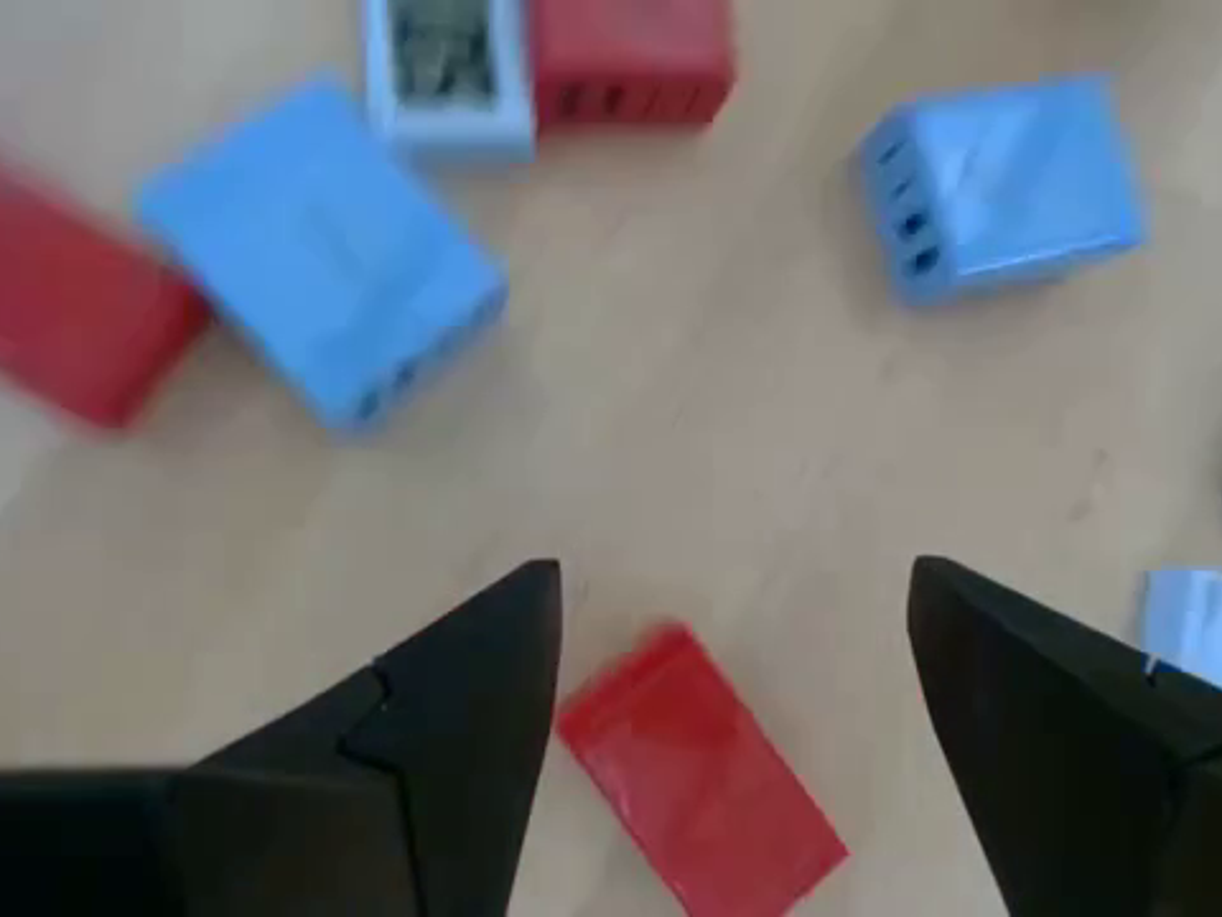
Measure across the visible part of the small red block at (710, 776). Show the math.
True size ≈ 3.4 cm
Opposite edges: (632, 834), (766, 736)
Size in the image = √((766 − 632)² + (834 − 736)²) = 166 px
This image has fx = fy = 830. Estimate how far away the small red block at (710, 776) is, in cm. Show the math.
Distance from the camera = focal length × true size / size in the image = 830 × 3.4 / 166 = 17.0 cm
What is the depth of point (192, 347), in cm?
17.3
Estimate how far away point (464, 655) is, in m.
0.08
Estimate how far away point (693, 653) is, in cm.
17.4
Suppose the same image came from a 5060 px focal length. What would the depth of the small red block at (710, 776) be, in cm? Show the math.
Distance from the camera = focal length × true size / size in the image = 5060 × 3.4 / 166 = 103.6 cm
